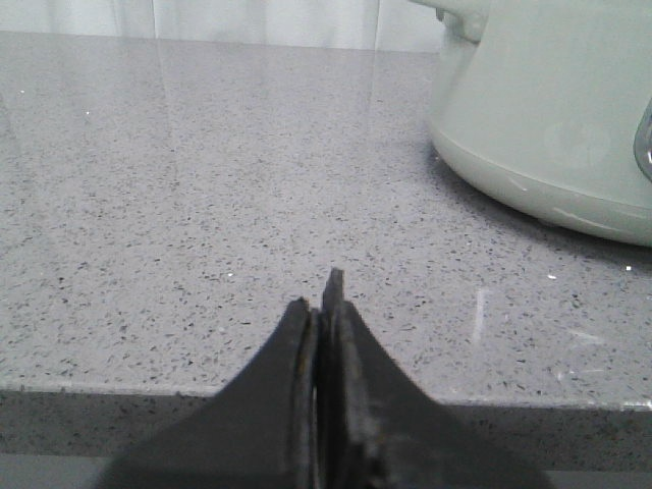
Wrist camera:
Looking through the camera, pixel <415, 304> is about 23cm away.
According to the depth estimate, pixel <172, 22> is 73cm from the camera.
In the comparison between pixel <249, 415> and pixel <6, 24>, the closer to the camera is pixel <249, 415>.
